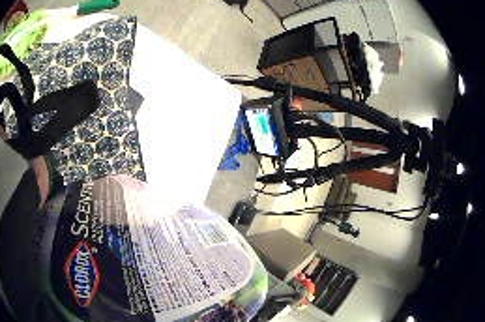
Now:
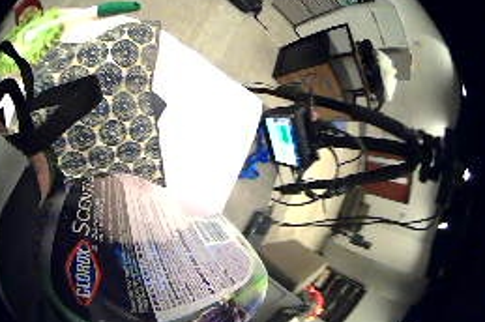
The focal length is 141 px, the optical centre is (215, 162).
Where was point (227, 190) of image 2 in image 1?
[209, 181]
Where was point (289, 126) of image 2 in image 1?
[267, 117]
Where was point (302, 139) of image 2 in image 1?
[281, 129]
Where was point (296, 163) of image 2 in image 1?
[276, 154]
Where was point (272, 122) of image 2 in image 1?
[251, 113]
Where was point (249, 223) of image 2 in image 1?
[233, 214]
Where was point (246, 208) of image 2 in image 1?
[228, 199]
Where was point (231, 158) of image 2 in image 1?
[209, 149]
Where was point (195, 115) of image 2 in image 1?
[171, 108]
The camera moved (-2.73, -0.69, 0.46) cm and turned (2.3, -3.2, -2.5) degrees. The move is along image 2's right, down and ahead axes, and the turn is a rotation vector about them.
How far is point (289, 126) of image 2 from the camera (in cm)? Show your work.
Match in image 1: (267, 117)
Lens distortion: too large to triangulate
Depth ≈ 26.2 cm
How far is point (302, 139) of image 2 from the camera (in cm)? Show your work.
Match in image 1: (281, 129)
Lens distortion: too large to triangulate
Depth ≈ 25.9 cm
